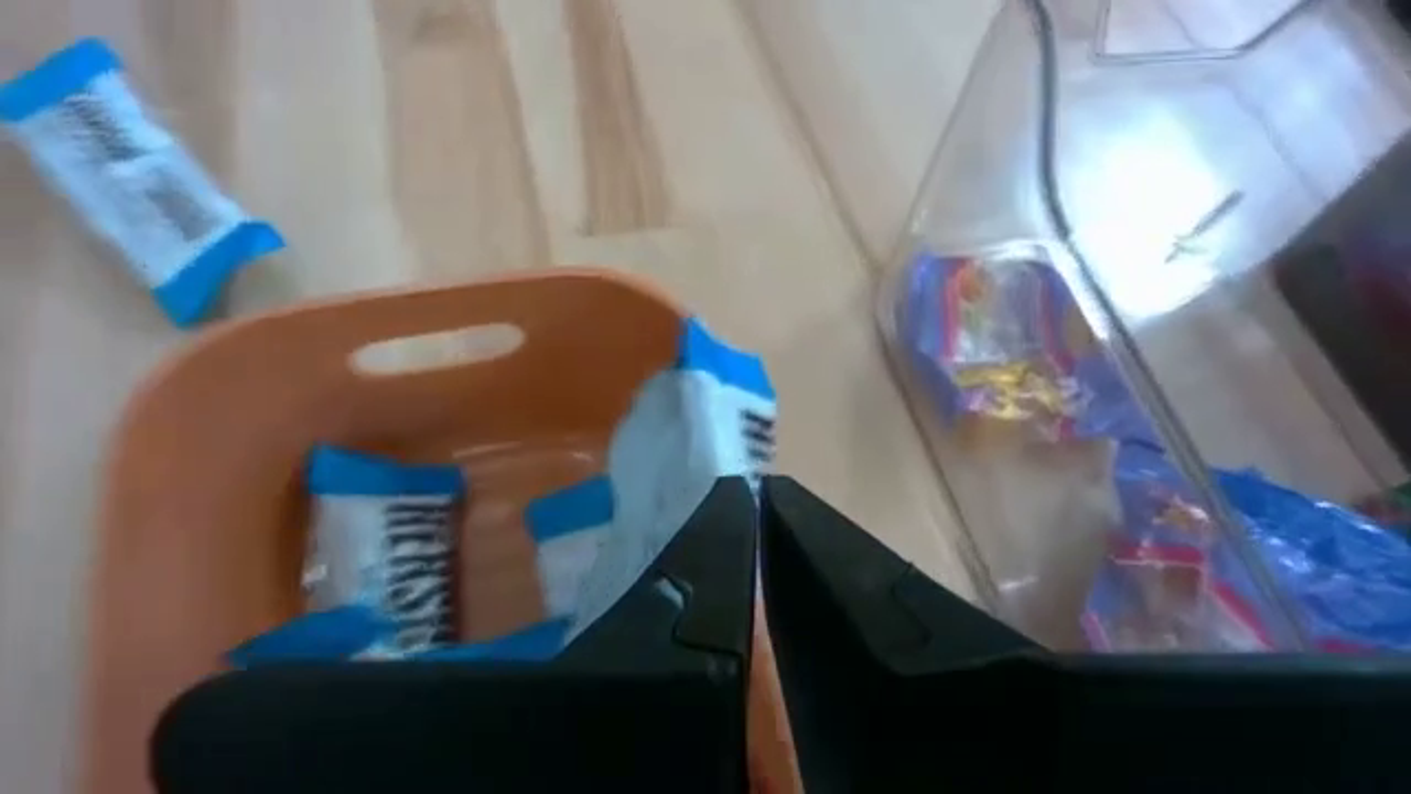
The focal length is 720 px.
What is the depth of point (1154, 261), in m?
0.259
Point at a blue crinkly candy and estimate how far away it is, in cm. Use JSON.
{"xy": [120, 166], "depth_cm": 18.8}
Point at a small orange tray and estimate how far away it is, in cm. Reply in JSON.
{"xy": [261, 393], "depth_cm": 13.6}
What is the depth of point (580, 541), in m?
0.164
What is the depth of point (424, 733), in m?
0.034
